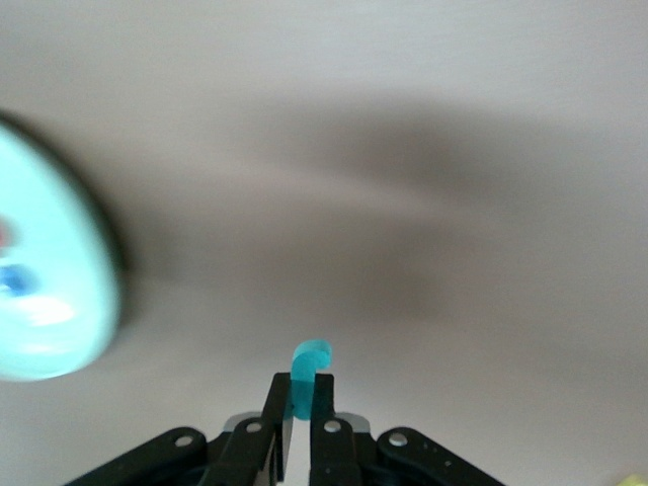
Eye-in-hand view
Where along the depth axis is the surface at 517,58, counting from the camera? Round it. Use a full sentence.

The range from the camera to the surface at 517,58 is 0.18 m.

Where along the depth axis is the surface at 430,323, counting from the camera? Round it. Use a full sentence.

The range from the camera to the surface at 430,323 is 0.24 m.

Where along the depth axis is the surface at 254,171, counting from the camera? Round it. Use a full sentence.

The range from the camera to the surface at 254,171 is 0.22 m.

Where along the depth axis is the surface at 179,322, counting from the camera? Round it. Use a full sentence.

The range from the camera to the surface at 179,322 is 0.28 m.

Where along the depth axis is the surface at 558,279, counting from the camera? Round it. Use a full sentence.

The range from the camera to the surface at 558,279 is 0.21 m.

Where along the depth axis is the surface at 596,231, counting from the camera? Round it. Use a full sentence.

The range from the camera to the surface at 596,231 is 0.20 m.

